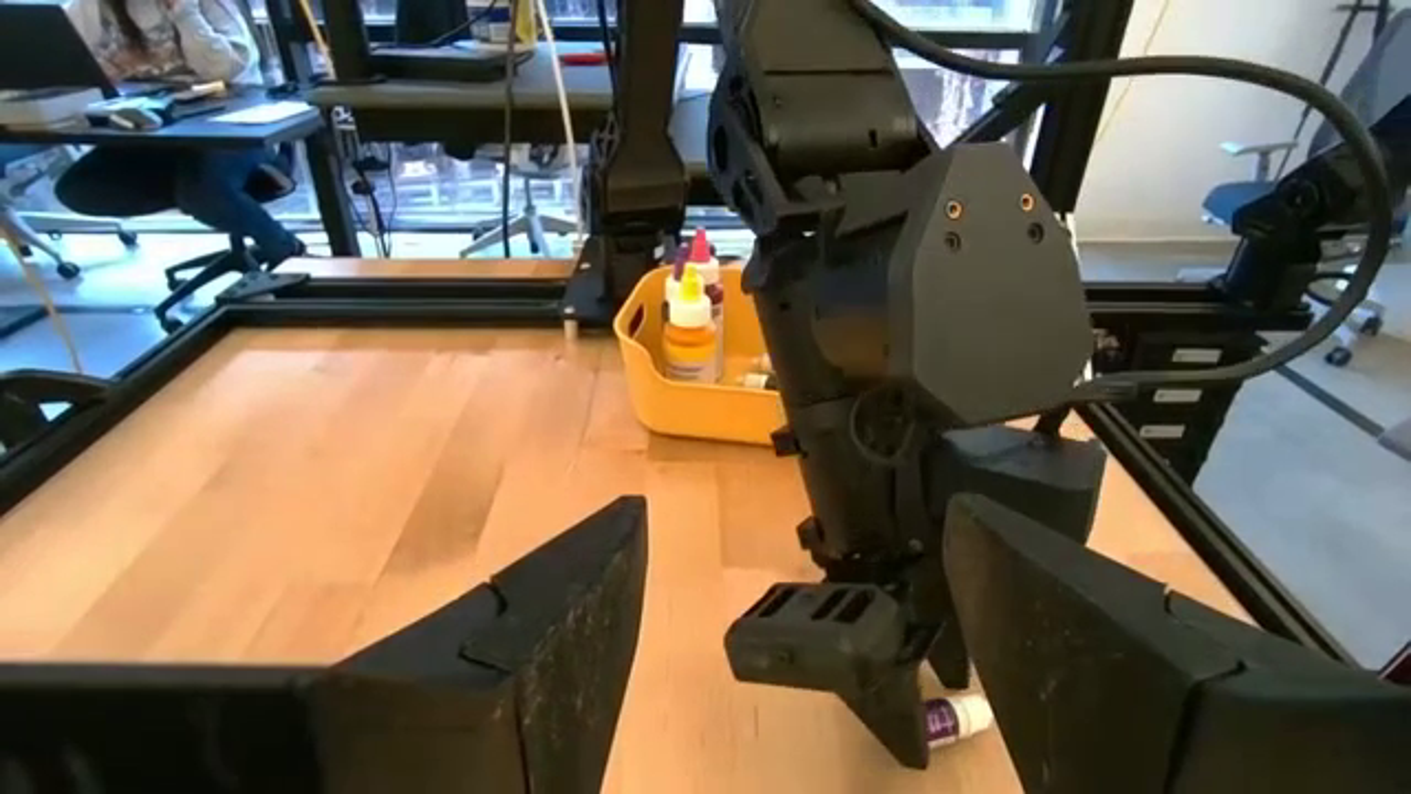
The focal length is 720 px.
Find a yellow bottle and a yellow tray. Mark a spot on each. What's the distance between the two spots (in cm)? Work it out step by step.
Yellow bottle: at (688, 334), depth ≈ 47.6 cm
Yellow tray: at (684, 409), depth ≈ 47.2 cm
Offset across the image ≈ 5.0 cm
Depth offset = 47.6 − 47.2 = 0.4 cm
Distance = √(offset across the image² + depth offset²) = √(5.0² + 0.4²) = 5.0 cm
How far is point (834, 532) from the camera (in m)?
0.290
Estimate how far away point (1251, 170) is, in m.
2.866
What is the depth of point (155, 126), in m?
1.591
